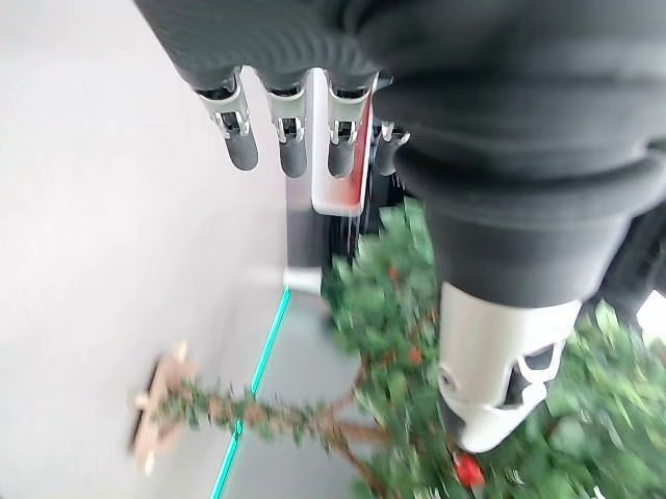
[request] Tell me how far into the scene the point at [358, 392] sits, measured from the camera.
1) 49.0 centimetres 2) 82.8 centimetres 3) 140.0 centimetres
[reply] 2
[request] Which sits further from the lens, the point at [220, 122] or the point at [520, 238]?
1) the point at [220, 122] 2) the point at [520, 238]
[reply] 1
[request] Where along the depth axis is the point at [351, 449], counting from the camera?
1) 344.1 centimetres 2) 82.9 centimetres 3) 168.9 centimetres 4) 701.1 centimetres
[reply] 2
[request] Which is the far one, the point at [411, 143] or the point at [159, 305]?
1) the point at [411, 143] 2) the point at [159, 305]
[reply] 2
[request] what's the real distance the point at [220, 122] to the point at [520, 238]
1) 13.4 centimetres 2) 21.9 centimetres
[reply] 1
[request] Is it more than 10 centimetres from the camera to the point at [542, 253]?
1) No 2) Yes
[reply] 1
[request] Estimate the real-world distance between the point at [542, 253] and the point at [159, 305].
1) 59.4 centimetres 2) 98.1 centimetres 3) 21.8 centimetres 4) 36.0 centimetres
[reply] 2
